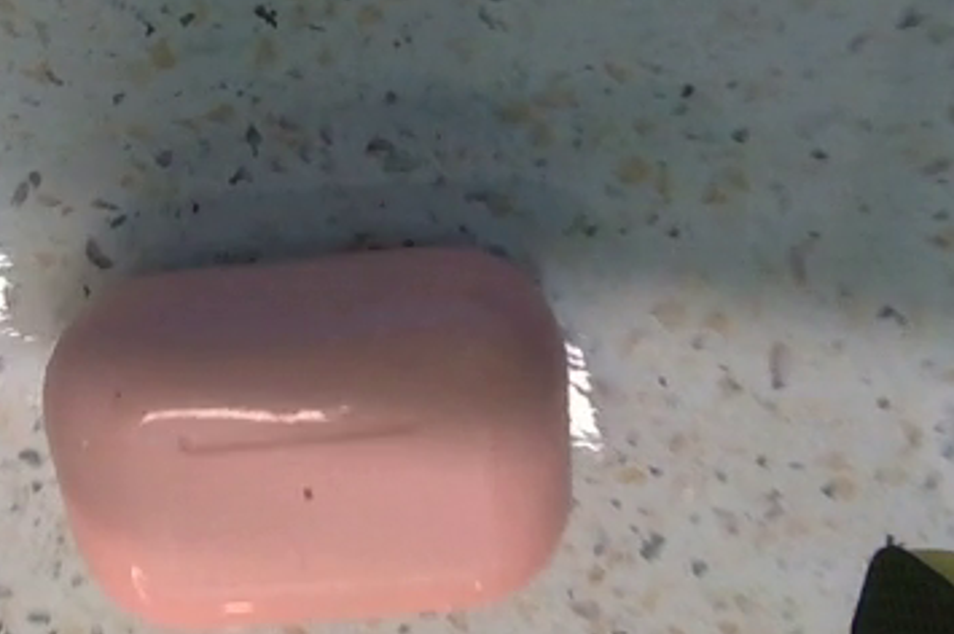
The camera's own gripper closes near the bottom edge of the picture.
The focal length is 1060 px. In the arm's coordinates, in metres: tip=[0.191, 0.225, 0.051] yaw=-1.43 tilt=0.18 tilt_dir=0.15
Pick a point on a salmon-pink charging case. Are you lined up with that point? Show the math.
Salmon-pink charging case: at (323, 439)
Spot straight below the gripper: (375, 464)
Error right in the image: about -0.006 m
Error up in the image: about 0.003 m
Image right, in the arm's axes = (cos(yaw), sin(yaw)) = (cos(-1.43), sin(-1.43)) = (0.140, -0.990)
Image up, in the arm's axes = (-sin(yaw), cos(yaw)) = (0.990, 0.140)
Move = error right * image right + error up * image up = -0.006 * (0.140, -0.990) + 0.003 * (0.990, 0.140) = (0.002, 0.006) m
Goal = tip + move = (0.191, 0.225) + (0.002, 0.006) = (0.193, 0.231) m
Distance to move = sqrt(0.002^2 + 0.006^2) = 0.006 m
Lined up (within 0.02 m)? 0.006 < 0.02, so yes
